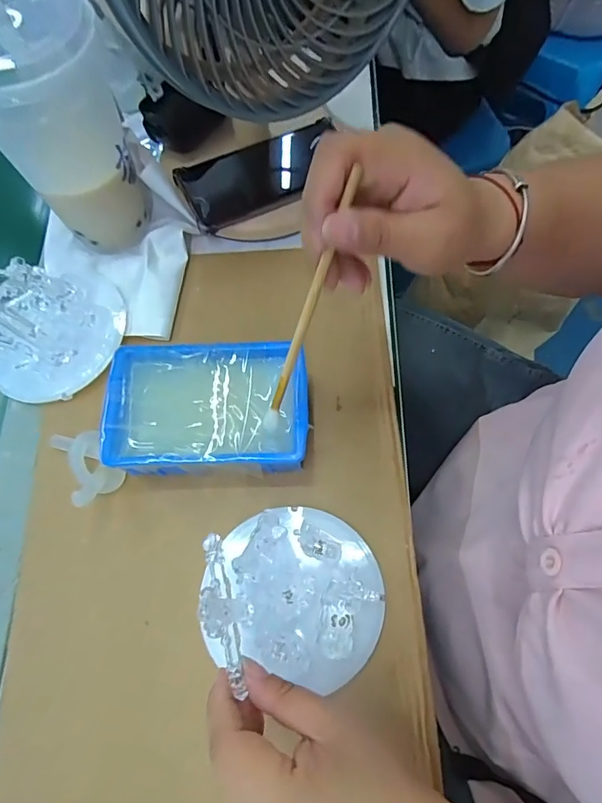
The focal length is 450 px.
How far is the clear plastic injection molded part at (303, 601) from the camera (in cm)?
31.3
